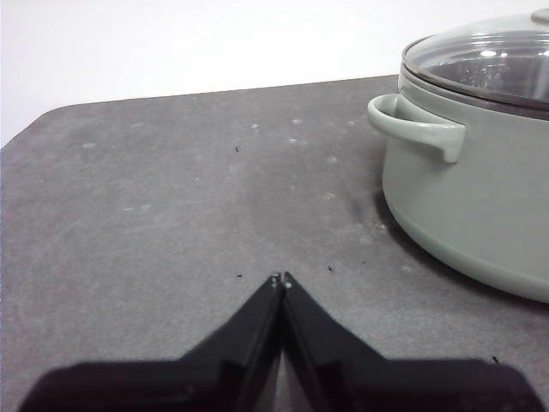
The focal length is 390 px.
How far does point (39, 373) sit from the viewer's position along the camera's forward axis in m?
0.247

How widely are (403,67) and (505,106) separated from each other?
92mm

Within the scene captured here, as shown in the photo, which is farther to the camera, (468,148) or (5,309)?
(5,309)

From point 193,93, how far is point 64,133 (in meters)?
0.242

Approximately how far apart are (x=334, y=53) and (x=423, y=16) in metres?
0.176

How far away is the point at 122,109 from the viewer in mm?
698

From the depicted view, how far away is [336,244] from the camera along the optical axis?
1.109 ft

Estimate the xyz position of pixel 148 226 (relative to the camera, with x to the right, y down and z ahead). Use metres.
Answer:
(-0.128, 0.019, 0.379)

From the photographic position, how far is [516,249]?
0.766ft

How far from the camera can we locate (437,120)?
0.790 feet

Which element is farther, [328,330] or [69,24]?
[69,24]

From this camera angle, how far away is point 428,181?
26.3cm

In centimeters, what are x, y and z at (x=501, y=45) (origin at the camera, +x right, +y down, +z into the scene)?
(19.3, -14.1, 34.2)

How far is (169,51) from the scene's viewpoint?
2.342 ft

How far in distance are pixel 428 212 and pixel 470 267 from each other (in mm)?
45

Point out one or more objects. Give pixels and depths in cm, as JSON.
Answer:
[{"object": "steamer", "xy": [464, 207], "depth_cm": 24.6}]

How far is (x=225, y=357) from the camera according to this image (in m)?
0.079
